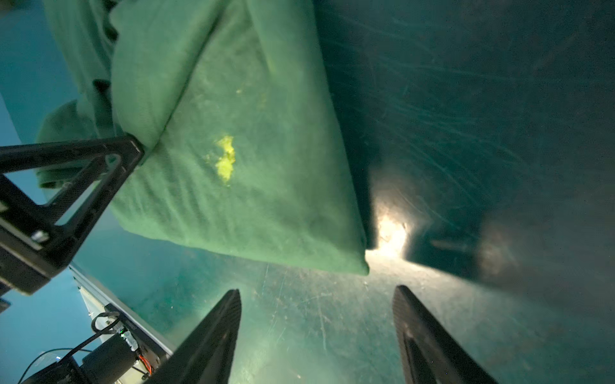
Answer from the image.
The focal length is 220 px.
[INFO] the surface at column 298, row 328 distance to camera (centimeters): 16.5
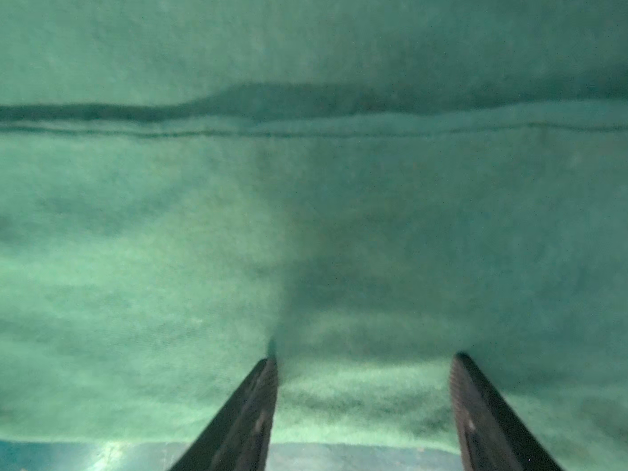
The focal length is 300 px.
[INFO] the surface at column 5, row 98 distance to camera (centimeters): 8.2
